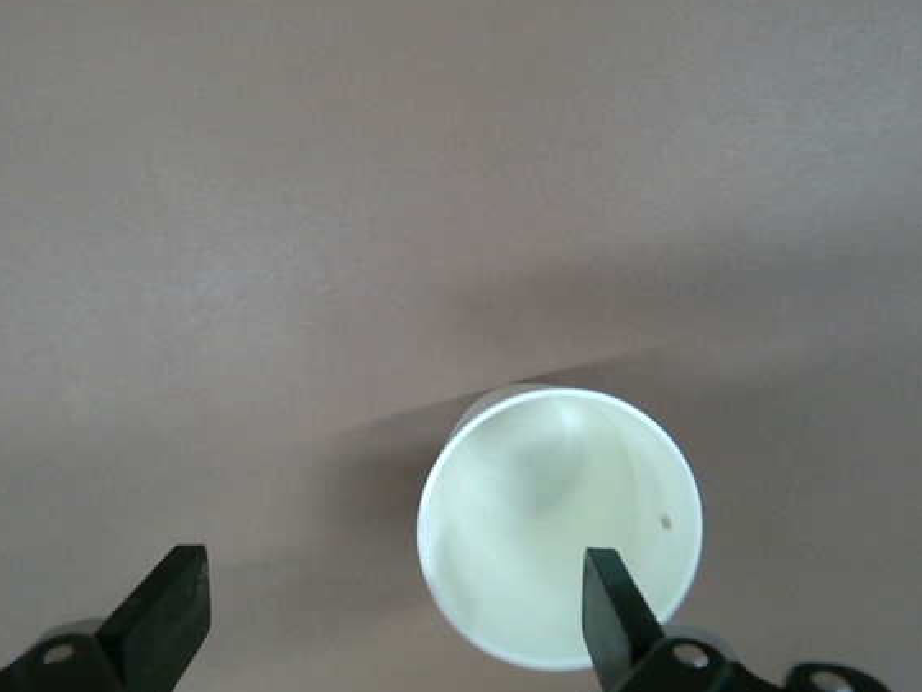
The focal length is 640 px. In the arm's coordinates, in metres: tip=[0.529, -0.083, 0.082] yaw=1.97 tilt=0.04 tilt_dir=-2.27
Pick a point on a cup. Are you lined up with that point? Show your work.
Cup: pixel (557, 526)
Going straight down, the gripper lands at: (415, 487)
Offset right in the image ~ 0.055 m
Offset up in the image ~ -0.013 m
Image right, in the arm's axes = (cos(yaw), sin(yaw)) = (cos(1.97), sin(1.97)) = (-0.389, 0.921)
Image up, in the arm's axes = (-sin(yaw), cos(yaw)) = (-0.921, -0.389)
Move = offset right * image right + offset up * image up = 0.055 * (-0.389, 0.921) + (-0.013) * (-0.921, -0.389) = (-0.009, 0.056) m
Target = tip + move = (0.529, -0.083) + (-0.009, 0.056) = (0.520, -0.027) m
Distance to move = sqrt((-0.009)**2 + 0.056**2) = 0.057 m
Lined up (within 0.02 m)? 0.057 >= 0.02, so no
